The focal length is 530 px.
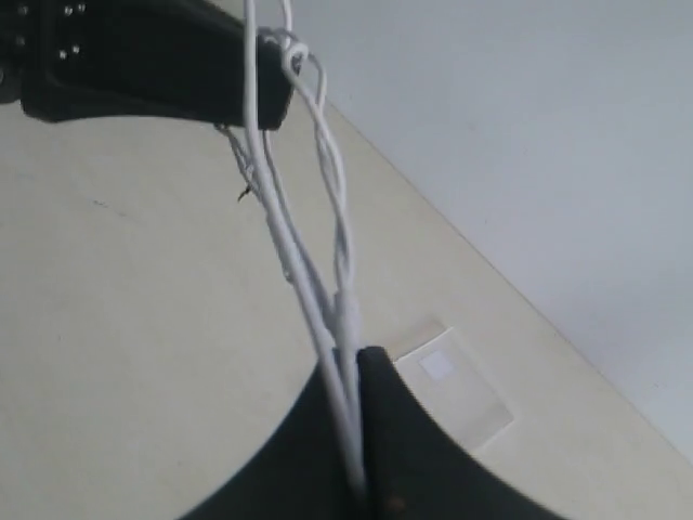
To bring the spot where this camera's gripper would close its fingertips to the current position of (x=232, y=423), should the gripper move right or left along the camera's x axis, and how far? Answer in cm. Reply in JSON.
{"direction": "left", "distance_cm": 9.9}

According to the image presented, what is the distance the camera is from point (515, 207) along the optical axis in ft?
1.968

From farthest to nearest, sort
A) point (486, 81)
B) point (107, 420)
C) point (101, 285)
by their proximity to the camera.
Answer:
1. point (486, 81)
2. point (101, 285)
3. point (107, 420)

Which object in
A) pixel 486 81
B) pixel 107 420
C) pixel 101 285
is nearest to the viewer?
pixel 107 420

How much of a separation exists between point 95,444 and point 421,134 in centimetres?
47.4

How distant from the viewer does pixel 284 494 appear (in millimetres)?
66

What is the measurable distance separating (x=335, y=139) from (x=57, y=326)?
1.346ft

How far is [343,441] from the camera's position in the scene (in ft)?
0.274

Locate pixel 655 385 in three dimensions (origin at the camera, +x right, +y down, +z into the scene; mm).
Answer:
(324, 152, 562)

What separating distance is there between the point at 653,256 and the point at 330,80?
457 millimetres

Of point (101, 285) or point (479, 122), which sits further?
point (479, 122)

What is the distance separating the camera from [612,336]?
577mm

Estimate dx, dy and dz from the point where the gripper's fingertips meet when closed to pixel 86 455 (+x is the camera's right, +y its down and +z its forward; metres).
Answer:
(-0.200, 0.132, 0.293)

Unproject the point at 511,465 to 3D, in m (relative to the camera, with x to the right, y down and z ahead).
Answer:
(0.160, 0.218, 0.519)

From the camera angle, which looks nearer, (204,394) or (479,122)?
(204,394)

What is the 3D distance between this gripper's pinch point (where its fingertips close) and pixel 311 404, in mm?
31

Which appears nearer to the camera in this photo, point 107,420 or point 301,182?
point 107,420

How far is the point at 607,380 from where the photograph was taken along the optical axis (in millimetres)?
612

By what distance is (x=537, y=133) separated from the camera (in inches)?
21.37

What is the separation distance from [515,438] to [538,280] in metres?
0.180

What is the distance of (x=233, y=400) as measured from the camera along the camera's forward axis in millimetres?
472

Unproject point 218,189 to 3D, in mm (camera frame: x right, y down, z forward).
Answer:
(-146, -58, 612)

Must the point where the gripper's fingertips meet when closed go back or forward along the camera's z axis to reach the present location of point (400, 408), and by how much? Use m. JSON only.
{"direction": "back", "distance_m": 0.031}

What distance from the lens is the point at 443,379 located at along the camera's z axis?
0.552 meters

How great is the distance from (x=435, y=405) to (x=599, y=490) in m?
0.181

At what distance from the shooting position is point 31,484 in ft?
1.283

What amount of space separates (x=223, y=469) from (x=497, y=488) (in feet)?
1.373
